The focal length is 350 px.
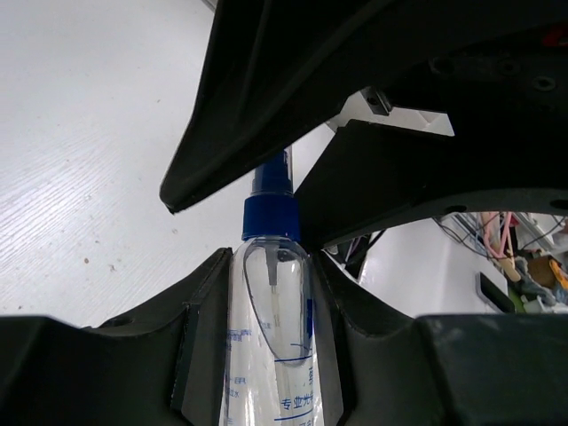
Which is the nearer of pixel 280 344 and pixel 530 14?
pixel 530 14

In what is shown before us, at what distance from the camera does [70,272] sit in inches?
13.90

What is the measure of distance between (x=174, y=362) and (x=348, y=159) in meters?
0.11

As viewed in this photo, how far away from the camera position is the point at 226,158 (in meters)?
0.09

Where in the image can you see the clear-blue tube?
(266, 355)

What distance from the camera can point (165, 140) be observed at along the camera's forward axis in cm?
50.0

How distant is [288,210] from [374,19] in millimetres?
78

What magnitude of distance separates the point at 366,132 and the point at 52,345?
13.5 centimetres

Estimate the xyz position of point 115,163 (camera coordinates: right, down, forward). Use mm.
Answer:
(-216, -69, 436)

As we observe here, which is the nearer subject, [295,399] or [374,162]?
[295,399]

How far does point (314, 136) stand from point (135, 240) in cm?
45.4

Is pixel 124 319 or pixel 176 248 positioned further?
pixel 176 248

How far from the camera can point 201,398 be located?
8.5 centimetres

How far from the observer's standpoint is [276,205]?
0.13 metres

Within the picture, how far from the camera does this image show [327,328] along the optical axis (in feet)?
0.28

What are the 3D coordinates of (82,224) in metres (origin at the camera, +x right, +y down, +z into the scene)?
(-0.226, 0.008, 0.381)

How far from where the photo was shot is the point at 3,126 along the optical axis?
0.38 meters

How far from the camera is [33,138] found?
391mm
